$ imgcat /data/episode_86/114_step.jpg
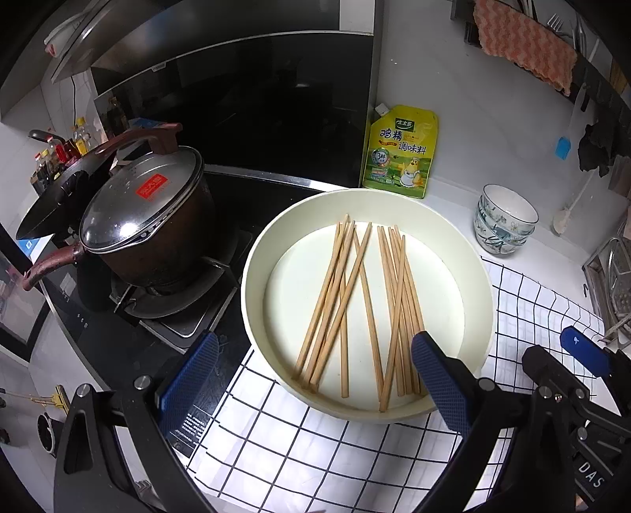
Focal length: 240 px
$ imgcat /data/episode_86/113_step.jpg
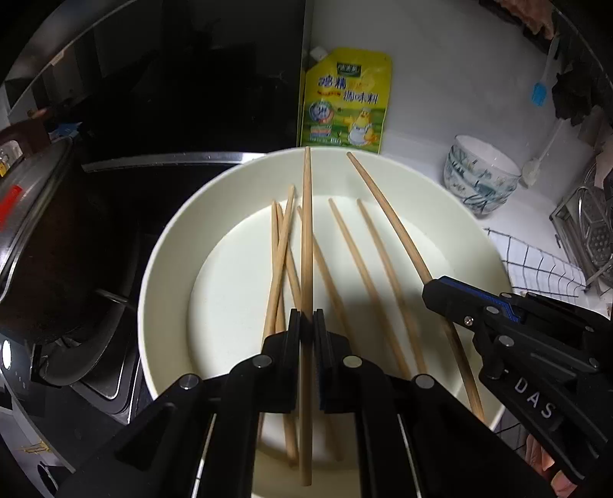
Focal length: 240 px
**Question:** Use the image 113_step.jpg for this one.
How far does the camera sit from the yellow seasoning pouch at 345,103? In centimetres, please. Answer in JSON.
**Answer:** {"result_cm": 28.8}

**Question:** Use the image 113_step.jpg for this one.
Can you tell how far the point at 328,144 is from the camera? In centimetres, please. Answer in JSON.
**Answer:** {"result_cm": 33.0}

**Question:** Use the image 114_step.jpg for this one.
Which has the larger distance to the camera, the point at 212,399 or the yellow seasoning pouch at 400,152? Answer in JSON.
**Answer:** {"result": "yellow seasoning pouch at 400,152"}

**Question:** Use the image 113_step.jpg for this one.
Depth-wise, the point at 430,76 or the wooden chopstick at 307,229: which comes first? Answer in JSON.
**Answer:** {"result": "wooden chopstick at 307,229"}

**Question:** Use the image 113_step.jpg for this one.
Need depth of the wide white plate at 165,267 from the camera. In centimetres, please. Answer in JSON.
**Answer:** {"result_cm": 14.9}

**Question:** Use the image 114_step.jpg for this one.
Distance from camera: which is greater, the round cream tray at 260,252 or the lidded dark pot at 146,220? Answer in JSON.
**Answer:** {"result": "round cream tray"}

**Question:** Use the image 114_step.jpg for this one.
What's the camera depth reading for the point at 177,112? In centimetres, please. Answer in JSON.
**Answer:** {"result_cm": 41.7}

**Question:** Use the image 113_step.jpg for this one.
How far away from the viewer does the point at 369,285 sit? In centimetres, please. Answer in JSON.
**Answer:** {"result_cm": 20.1}

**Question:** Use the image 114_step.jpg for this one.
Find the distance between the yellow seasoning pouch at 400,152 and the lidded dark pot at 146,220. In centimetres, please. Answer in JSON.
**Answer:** {"result_cm": 42.2}

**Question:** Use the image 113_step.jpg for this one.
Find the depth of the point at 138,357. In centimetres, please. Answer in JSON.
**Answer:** {"result_cm": 16.7}

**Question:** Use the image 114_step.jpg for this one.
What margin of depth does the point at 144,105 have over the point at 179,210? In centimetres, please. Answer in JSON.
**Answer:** {"result_cm": 20.1}

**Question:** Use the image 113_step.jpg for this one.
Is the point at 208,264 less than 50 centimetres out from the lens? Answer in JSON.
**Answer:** {"result": true}

